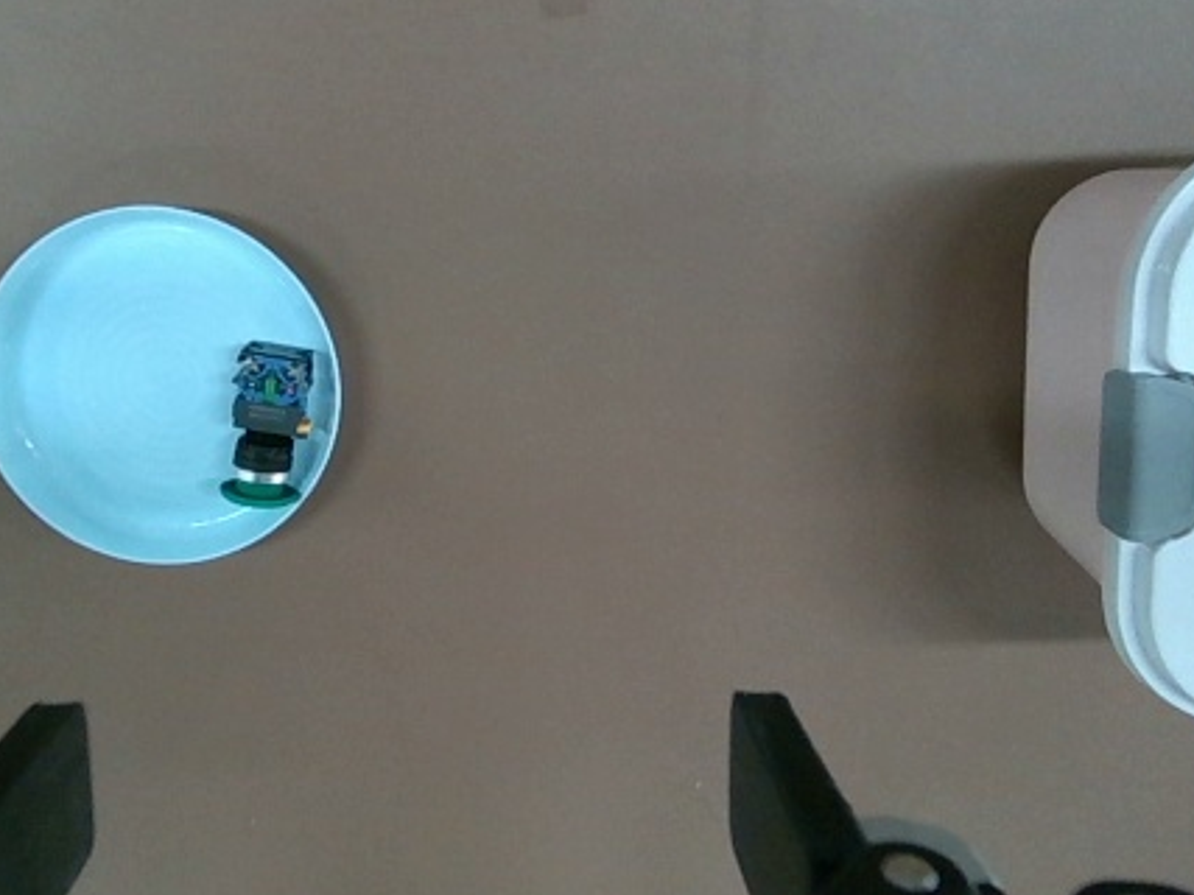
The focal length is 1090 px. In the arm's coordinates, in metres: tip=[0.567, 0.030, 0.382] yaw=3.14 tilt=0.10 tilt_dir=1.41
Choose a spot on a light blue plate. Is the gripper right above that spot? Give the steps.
Light blue plate: at (118, 323)
Spot straight below the gripper: (476, 282)
Offset right in the image ≈ -0.183 m
Offset up in the image ≈ -0.017 m
Image right, in the arm's axes = (cos(yaw), sin(yaw)) = (cos(3.14), sin(3.14)) = (-1.000, 0.002)
Image up, in the arm's axes = (-sin(yaw), cos(yaw)) = (-0.002, -1.000)
Move = offset right · image right + offset up · image up = -0.183 · (-1.000, 0.002) + (-0.017) · (-0.002, -1.000) = (0.183, 0.017) m
Target = tip + move = (0.567, 0.030) + (0.183, 0.017) = (0.750, 0.047) m
Length of the move = √(0.183² + 0.017²) = 0.184 m
Lined up (within 0.02 m)? 0.184 ≥ 0.02, so no
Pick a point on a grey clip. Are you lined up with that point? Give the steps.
Grey clip: at (1156, 460)
Spot straight below the gripper: (476, 282)
Offset right in the image ≈ 0.256 m
Offset up in the image ≈ -0.046 m
Image right, in the arm's axes = (cos(yaw), sin(yaw)) = (cos(3.14), sin(3.14)) = (-1.000, 0.002)
Image up, in the arm's axes = (-sin(yaw), cos(yaw)) = (-0.002, -1.000)
Move = offset right · image right + offset up · image up = 0.256 · (-1.000, 0.002) + (-0.046) · (-0.002, -1.000) = (-0.256, 0.047) m
Target = tip + move = (0.567, 0.030) + (-0.256, 0.047) = (0.311, 0.077) m
Length of the move = √((-0.256)² + 0.047²) = 0.260 m
Lined up (within 0.02 m)? 0.260 ≥ 0.02, so no
